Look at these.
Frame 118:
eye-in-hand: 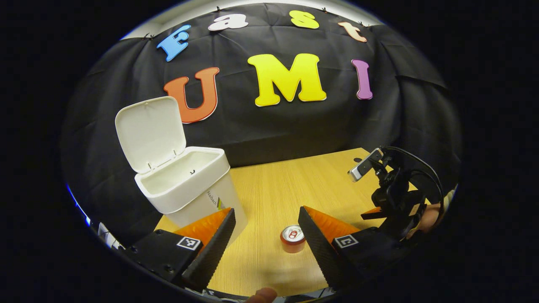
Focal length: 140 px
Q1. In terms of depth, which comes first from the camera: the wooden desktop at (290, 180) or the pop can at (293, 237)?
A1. The nearer one is the pop can.

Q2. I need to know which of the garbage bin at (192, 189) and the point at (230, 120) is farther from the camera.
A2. The point at (230, 120) is farther.

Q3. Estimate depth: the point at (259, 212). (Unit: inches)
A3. Around 16.3 inches.

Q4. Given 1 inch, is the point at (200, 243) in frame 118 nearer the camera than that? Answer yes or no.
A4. No

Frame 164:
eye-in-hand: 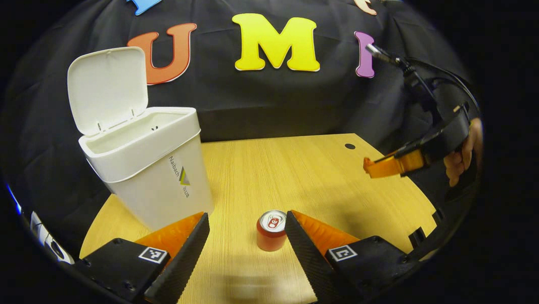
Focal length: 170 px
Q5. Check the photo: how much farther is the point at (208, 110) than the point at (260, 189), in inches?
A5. Around 4.6 inches deeper.

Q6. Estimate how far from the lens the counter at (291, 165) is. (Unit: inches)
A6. Its depth is about 21.7 inches.

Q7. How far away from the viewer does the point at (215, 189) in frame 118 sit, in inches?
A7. About 9.6 inches from the camera.

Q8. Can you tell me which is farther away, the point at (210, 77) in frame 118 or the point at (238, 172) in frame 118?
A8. The point at (238, 172) in frame 118 is further.

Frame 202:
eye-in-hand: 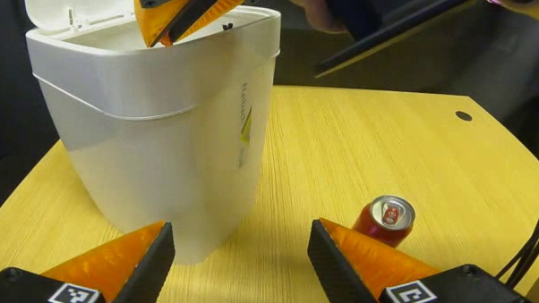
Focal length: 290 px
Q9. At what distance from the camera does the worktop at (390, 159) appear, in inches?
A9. It's about 19.3 inches away.

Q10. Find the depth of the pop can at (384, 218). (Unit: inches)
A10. 10.2 inches, roughly.

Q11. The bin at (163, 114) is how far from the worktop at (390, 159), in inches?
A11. 17.3 inches or so.

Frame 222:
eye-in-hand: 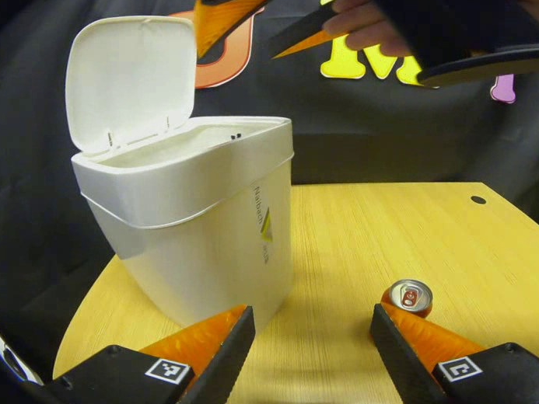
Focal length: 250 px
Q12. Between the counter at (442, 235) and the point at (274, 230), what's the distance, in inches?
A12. The distance is about 15.5 inches.

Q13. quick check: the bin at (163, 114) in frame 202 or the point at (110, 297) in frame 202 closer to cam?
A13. The point at (110, 297) in frame 202 is nearer.

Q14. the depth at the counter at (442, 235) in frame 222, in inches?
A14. 16.9 inches.

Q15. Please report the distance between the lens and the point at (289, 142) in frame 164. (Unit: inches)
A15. Its depth is about 27.2 inches.

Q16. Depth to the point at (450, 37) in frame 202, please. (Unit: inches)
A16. That's 23.5 inches.

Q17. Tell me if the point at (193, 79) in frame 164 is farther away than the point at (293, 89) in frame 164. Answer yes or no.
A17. No

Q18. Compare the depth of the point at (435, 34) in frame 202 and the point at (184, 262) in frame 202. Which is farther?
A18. It's the point at (435, 34) in frame 202.

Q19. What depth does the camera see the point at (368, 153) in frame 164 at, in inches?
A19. Estimated at 23.9 inches.

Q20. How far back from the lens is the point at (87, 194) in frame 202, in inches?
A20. Maybe 14.2 inches.

